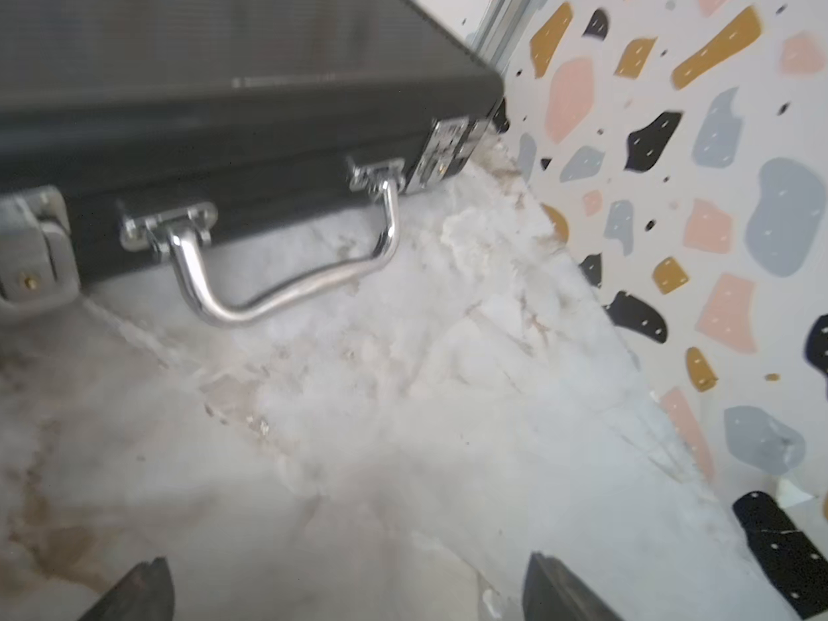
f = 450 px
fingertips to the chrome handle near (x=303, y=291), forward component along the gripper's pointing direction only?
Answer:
11.5 centimetres
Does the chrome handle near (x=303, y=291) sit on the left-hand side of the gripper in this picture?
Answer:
yes
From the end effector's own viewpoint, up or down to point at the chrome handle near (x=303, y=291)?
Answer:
up
